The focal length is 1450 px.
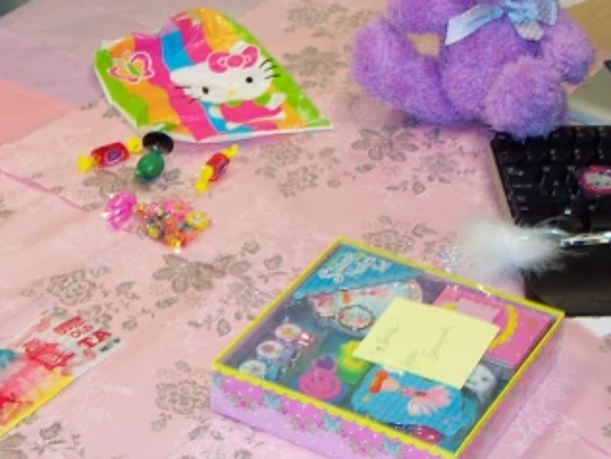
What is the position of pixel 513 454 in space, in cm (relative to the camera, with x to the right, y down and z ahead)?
(14, 15, 96)

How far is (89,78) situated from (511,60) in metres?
0.39

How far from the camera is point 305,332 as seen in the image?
1.00 meters

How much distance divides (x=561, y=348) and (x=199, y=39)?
50 centimetres

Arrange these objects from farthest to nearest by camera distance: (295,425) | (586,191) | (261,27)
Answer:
(261,27)
(586,191)
(295,425)

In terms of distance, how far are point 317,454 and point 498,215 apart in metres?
0.32

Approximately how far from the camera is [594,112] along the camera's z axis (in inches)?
51.9

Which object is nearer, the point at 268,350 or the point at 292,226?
the point at 268,350

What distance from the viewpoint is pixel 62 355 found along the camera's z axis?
40.0 inches

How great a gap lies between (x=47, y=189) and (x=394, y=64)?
0.32 meters

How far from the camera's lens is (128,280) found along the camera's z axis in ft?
3.59

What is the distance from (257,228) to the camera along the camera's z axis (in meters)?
1.16

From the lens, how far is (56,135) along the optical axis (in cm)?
126

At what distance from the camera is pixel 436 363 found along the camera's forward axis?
0.97m

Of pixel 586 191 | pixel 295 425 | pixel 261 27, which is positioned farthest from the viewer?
pixel 261 27

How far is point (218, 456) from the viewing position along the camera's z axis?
3.09 ft

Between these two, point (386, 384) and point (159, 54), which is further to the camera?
point (159, 54)

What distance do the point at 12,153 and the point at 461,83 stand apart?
1.27ft

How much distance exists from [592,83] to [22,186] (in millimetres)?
534

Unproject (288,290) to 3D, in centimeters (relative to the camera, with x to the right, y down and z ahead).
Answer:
(-1, 4, 104)

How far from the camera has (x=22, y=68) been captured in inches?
53.4

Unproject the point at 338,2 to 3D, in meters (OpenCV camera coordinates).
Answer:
(0.03, -0.23, 1.49)
